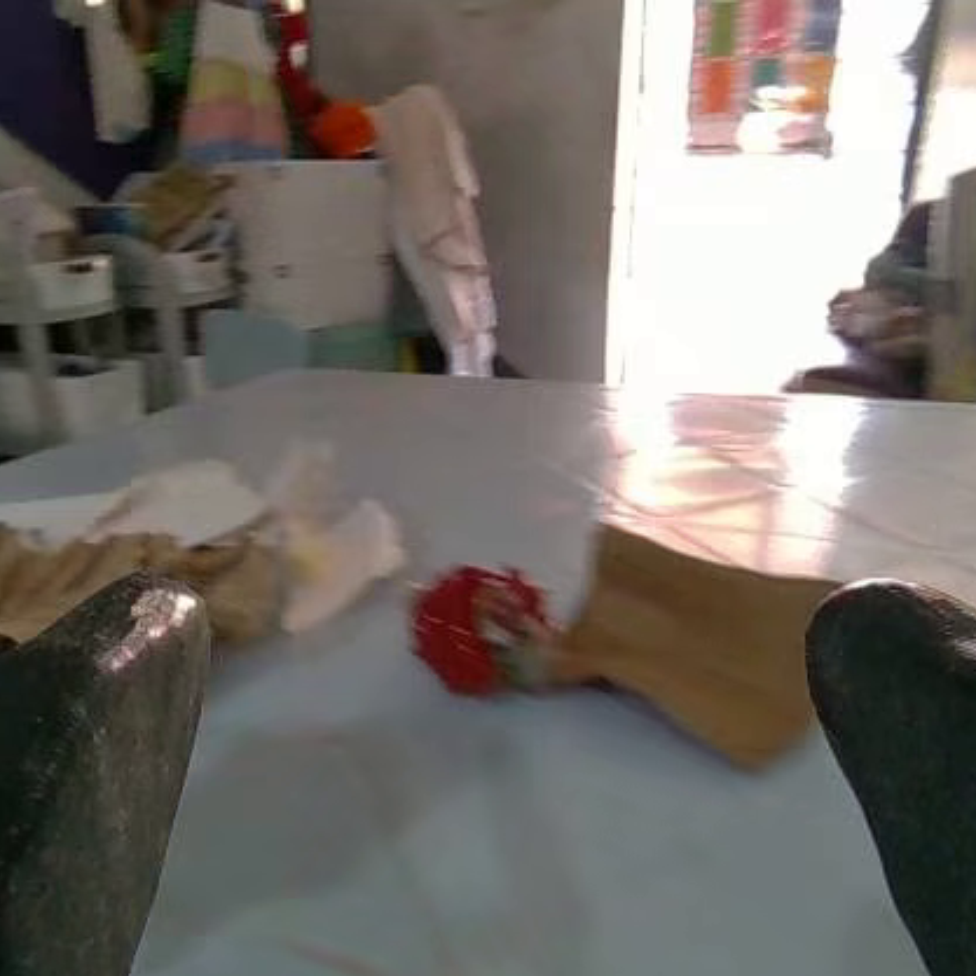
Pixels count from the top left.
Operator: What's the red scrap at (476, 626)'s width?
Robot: 47 millimetres
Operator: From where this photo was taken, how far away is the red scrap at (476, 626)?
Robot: 328 millimetres
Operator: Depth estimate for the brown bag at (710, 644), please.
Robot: 351 millimetres
